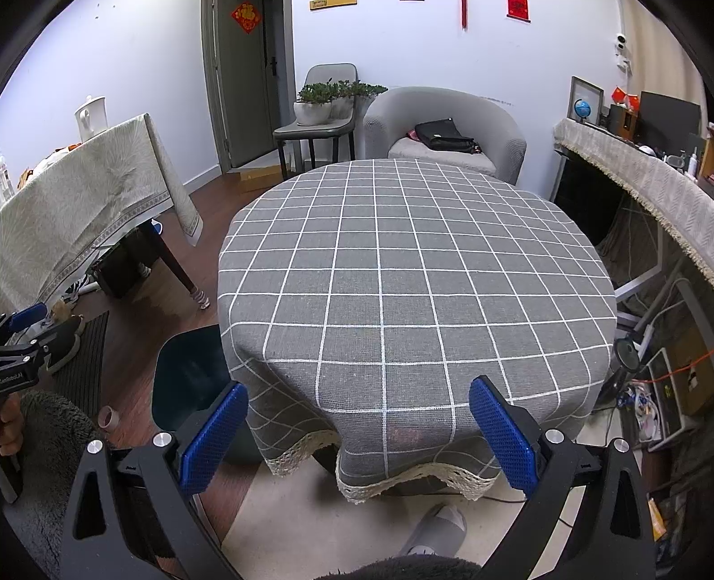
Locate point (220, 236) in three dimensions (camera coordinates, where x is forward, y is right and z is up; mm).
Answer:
(1313, -719, 287)

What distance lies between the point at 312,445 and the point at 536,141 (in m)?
1.874

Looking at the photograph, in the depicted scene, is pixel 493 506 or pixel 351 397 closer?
pixel 351 397

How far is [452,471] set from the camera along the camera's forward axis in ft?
0.589

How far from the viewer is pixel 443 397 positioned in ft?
0.498

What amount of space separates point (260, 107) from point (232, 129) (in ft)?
1.491

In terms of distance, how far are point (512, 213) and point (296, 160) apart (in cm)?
190.6

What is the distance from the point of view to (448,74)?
1195 millimetres

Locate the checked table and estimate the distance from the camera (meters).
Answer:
(403, 276), 0.236 meters

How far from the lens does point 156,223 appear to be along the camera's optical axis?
1.455 meters

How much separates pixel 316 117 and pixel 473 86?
0.954 m

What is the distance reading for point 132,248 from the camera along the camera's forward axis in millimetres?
978

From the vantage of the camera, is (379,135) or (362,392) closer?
(362,392)

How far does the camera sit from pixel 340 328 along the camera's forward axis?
194 mm

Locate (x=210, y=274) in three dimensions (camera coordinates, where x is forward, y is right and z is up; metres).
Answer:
(1.082, -0.634, 0.071)

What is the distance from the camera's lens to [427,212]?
0.324 meters

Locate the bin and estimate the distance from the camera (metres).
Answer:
(188, 379), 0.529 metres

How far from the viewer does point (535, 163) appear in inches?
53.16

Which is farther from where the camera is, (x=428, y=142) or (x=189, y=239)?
(x=428, y=142)
